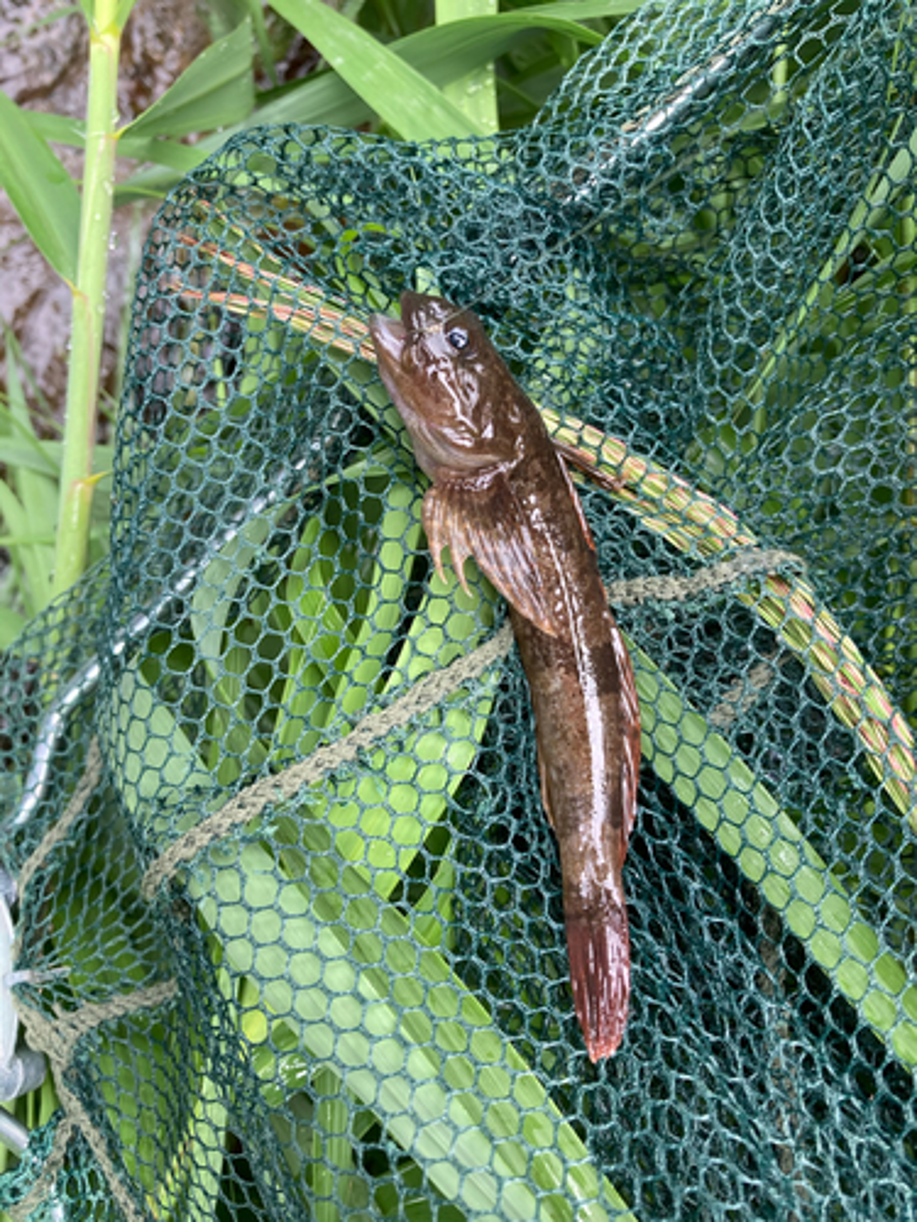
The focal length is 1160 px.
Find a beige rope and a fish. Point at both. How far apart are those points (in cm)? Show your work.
Beige rope: at (421, 705), depth ≈ 22.9 cm
Fish: at (546, 614), depth ≈ 23.4 cm
Offset across the image ≈ 3.1 cm
Depth offset = 23.4 - 22.9 = 0.5 cm
Total distance = √(offset across the image² + depth offset²) = √(3.1² + 0.5²) = 3.1 cm
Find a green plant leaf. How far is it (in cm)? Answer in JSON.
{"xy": [204, 91], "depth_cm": 28.6}
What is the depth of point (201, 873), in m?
0.22
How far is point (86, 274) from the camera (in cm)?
27.1
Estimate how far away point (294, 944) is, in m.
0.22
